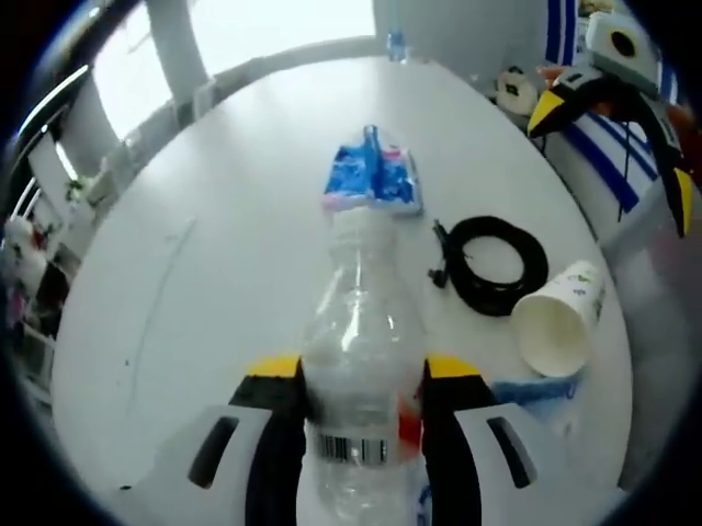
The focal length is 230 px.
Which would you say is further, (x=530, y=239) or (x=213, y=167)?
(x=213, y=167)

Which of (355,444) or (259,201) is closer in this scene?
(355,444)

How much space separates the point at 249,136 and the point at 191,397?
1.652ft

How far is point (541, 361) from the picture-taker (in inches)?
4.83

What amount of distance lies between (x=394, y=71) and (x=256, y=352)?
1041mm

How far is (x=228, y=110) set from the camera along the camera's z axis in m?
0.689

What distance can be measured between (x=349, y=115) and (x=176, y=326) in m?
0.472

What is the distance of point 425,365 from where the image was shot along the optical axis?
0.091 metres

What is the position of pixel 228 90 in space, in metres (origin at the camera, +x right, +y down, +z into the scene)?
(-1.369, -1.737, 1.657)

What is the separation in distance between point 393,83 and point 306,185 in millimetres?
567

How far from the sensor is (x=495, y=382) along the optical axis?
12.0 centimetres

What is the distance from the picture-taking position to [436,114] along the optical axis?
15.74 inches

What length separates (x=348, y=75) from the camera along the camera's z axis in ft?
2.398

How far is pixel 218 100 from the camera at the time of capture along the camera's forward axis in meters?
1.511

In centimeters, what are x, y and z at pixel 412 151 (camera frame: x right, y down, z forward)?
(7.7, -15.6, 31.2)

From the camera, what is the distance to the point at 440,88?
1.784ft

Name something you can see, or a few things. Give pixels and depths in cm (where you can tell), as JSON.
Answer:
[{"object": "tipped paper cup", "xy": [557, 323]}, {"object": "coiled black cable", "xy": [490, 264]}, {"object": "clear plastic water bottle", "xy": [358, 351]}, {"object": "blue tissue pack", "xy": [373, 181], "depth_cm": 21.9}, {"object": "white round table", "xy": [219, 274], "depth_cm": 21.8}]

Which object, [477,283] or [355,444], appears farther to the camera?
[477,283]
